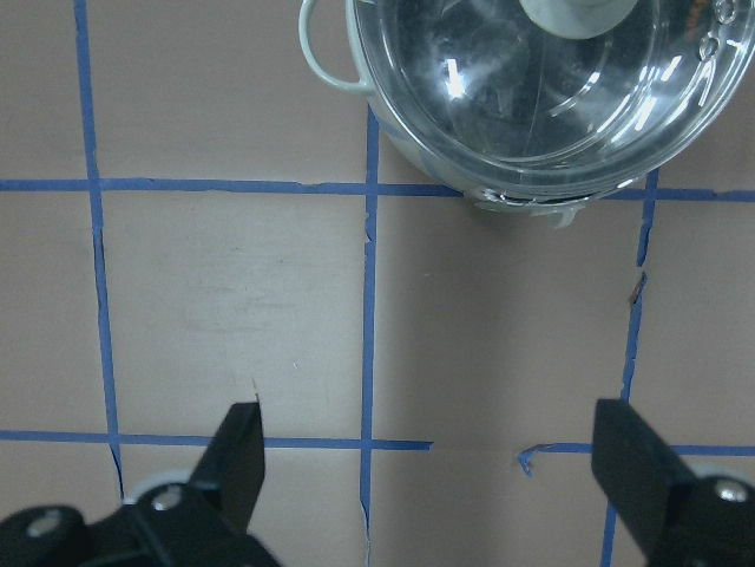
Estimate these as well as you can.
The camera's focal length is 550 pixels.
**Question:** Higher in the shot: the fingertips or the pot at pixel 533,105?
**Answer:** the pot at pixel 533,105

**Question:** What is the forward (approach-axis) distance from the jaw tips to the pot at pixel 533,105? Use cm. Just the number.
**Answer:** 27.3

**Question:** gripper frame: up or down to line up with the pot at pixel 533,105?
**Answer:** up

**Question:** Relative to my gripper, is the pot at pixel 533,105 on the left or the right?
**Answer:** right

